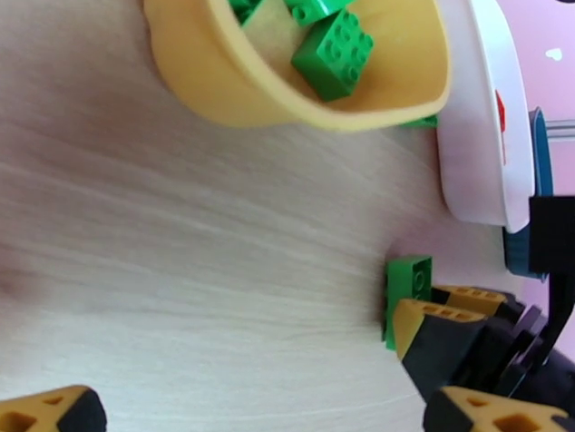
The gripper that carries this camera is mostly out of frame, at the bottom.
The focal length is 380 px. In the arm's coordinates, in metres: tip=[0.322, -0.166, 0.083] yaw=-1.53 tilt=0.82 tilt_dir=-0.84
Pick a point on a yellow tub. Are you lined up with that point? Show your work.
Yellow tub: pixel (203, 61)
Where the gripper would land if it went straight down: (151, 345)
Error right in the picture ≈ -0.003 m
Error up in the picture ≈ 0.101 m
Picture right, in the arm's axes = (cos(yaw), sin(yaw)) = (cos(-1.53), sin(-1.53)) = (0.041, -0.999)
Picture up, in the arm's axes = (-sin(yaw), cos(yaw)) = (0.999, 0.041)
Move = error right · picture right + error up · picture up = -0.003 · (0.041, -0.999) + 0.101 · (0.999, 0.041) = (0.101, 0.007) m
New position = tip + move = (0.322, -0.166) + (0.101, 0.007) = (0.423, -0.159) m
Distance to move = √(0.101² + 0.007²) = 0.101 m
Lined up (within 0.02 m)? 0.101 ≥ 0.02, so no
